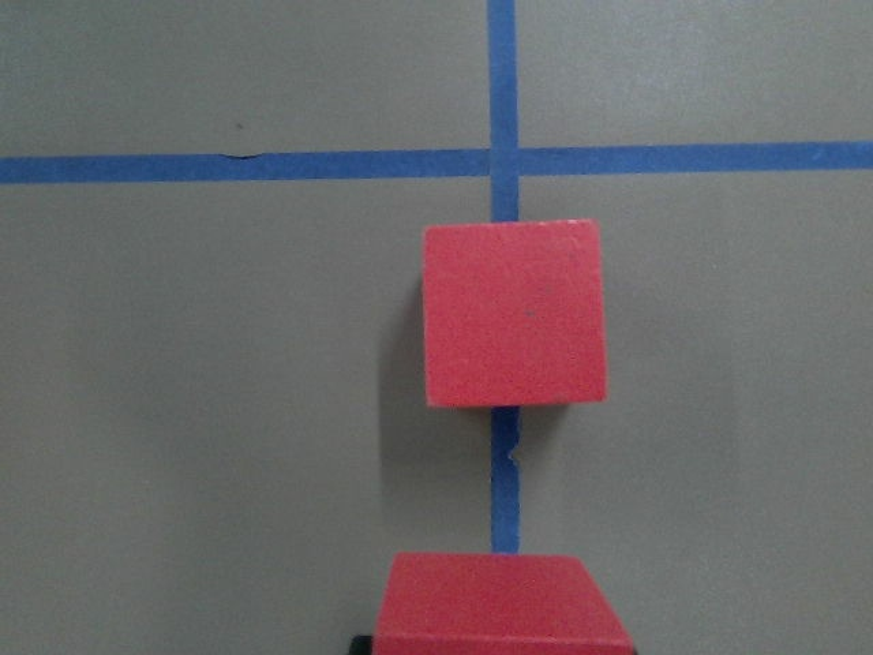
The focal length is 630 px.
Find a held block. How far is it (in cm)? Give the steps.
Pixel: (505, 601)
Edges: (382, 603), (609, 603)
Apparent size = 609 - 382 = 227 px
Physical size ≈ 5.1 cm
Distance from the camera = focal length × physical size / apparent size = 630 × 5.1 / 227 = 14.2 cm
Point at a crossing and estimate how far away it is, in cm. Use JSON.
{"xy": [502, 161], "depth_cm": 22.7}
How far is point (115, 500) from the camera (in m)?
0.228
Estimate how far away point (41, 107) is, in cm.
23.6
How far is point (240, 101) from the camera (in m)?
0.233
